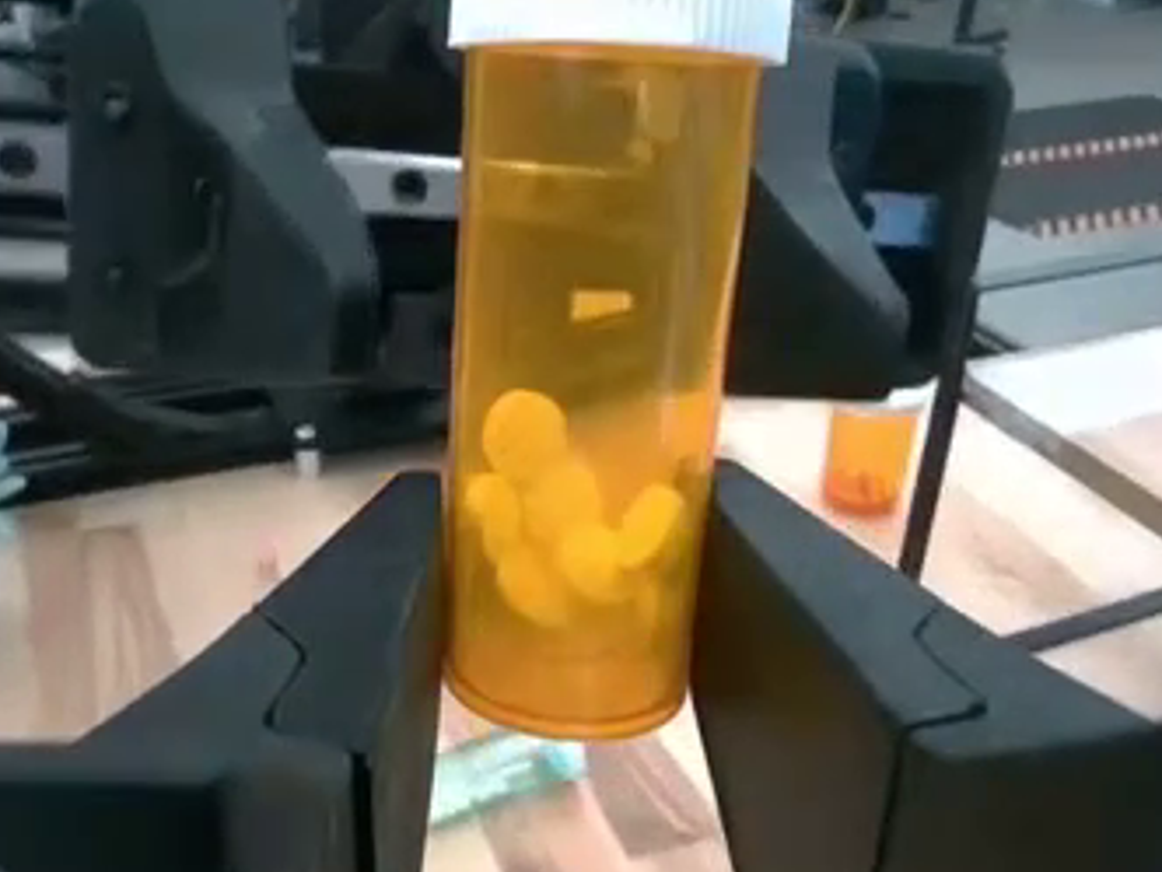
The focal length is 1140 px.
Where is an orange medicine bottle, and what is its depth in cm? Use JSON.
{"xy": [617, 36], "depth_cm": 8.4}
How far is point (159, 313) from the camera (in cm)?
14.4
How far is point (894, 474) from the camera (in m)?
0.55
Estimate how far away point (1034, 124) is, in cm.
367.7
